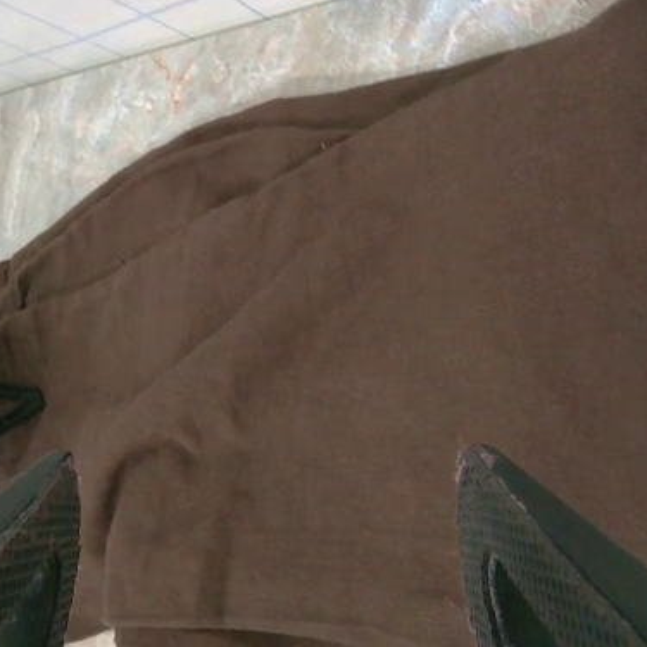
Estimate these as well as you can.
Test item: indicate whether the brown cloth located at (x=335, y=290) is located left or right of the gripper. right
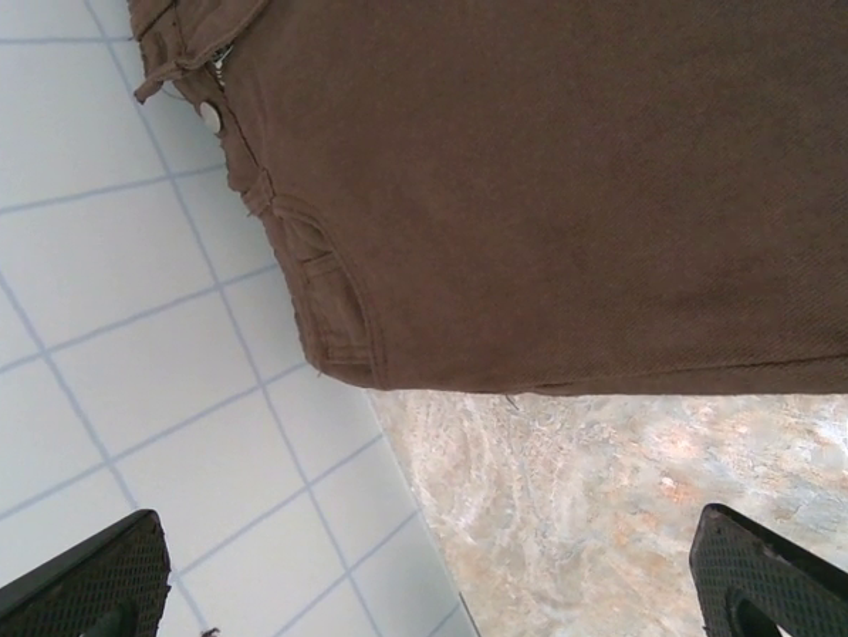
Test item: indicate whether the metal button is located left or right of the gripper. left
